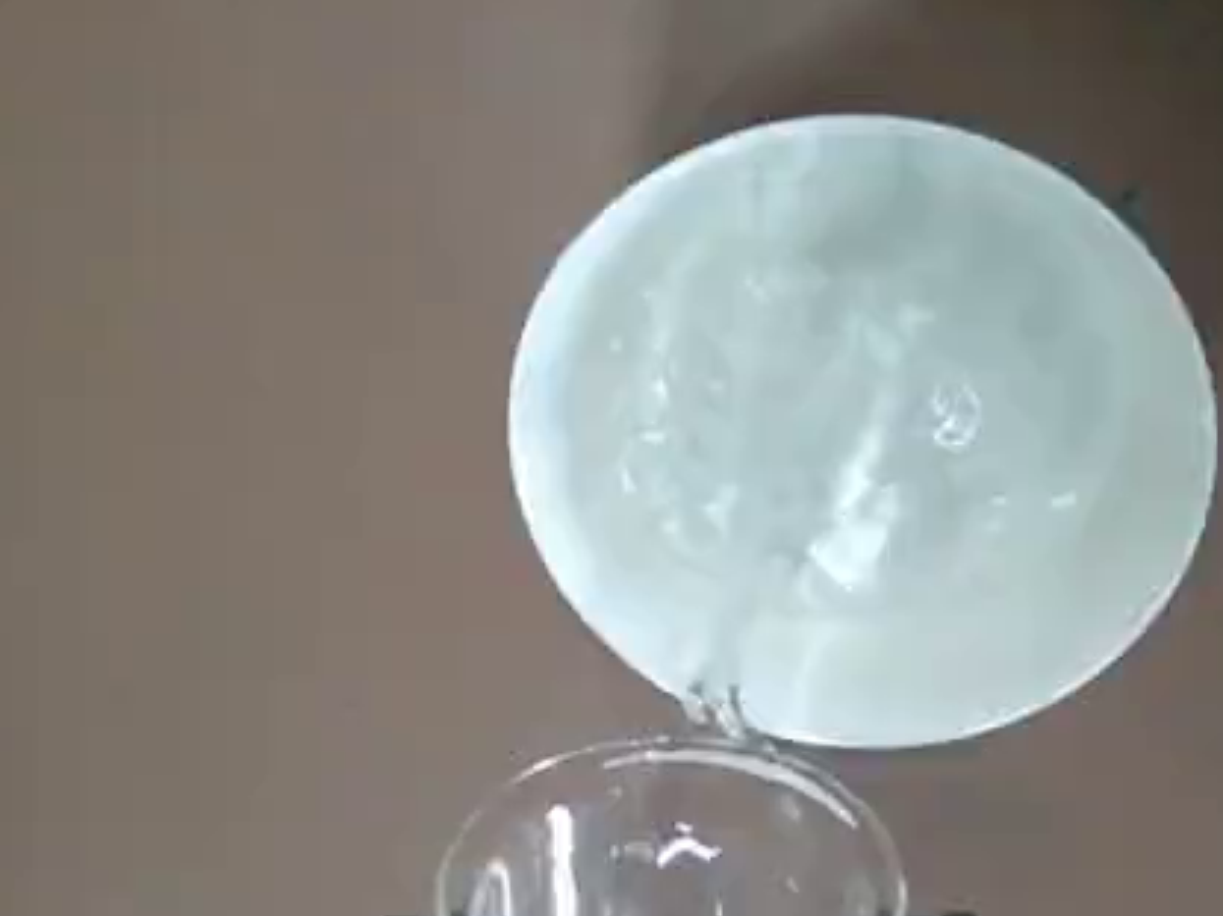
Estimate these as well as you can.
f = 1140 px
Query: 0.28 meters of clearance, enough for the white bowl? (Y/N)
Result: Y
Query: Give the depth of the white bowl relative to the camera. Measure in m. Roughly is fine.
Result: About 0.20 meters from the camera.
